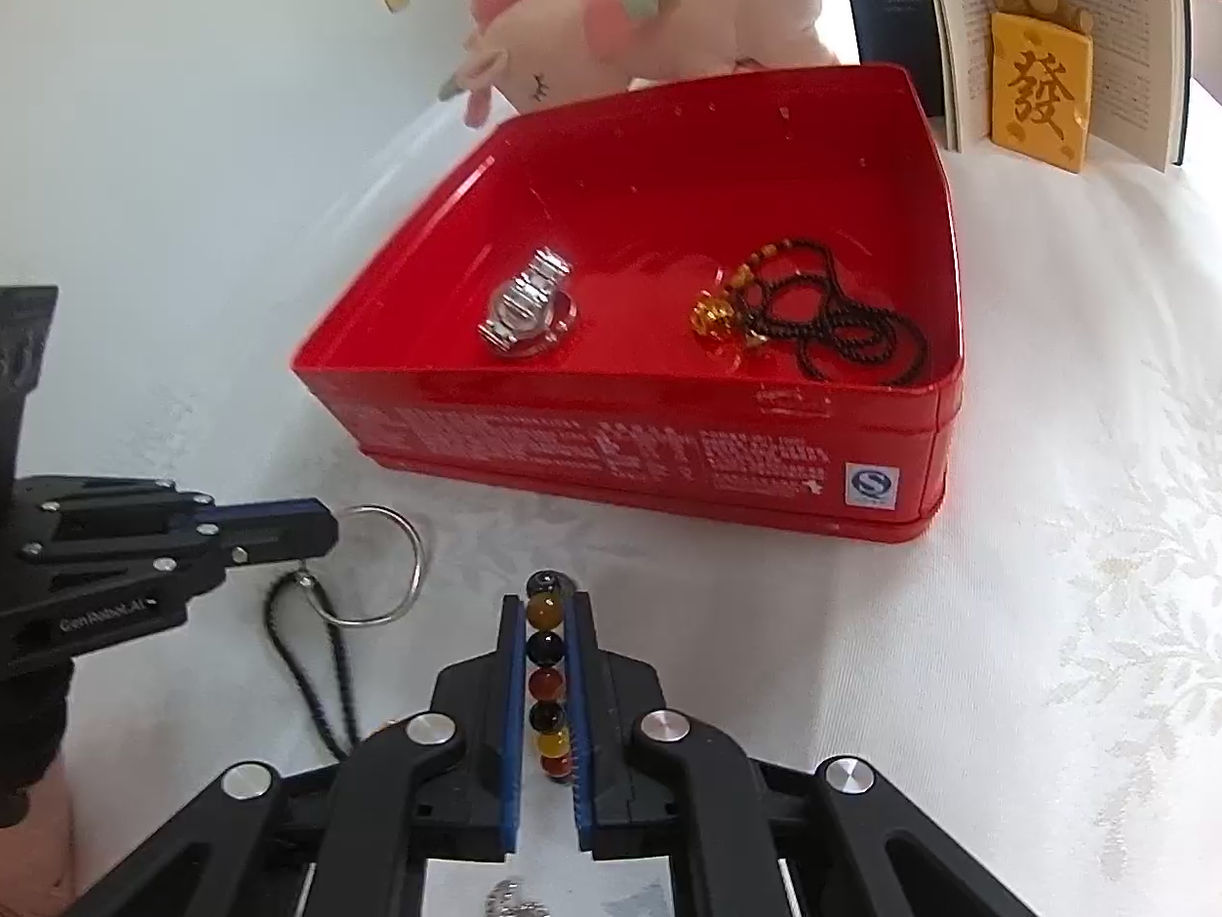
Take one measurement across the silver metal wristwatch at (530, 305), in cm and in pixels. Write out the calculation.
True size ≈ 3.9 cm
Edges: (506, 281), (561, 337)
Apparent size = √((561 - 506)² + (337 - 281)²) = 78 px
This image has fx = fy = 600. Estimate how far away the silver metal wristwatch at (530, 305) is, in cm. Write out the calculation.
Distance = focal length × true size / apparent size = 600 × 3.9 / 78 = 30.0 cm
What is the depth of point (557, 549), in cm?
21.3
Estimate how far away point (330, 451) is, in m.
0.31
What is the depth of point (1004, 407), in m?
0.17
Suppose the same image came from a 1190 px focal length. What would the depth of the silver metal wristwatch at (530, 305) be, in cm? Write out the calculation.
Distance = focal length × true size / apparent size = 1190 × 3.9 / 78 = 59.5 cm
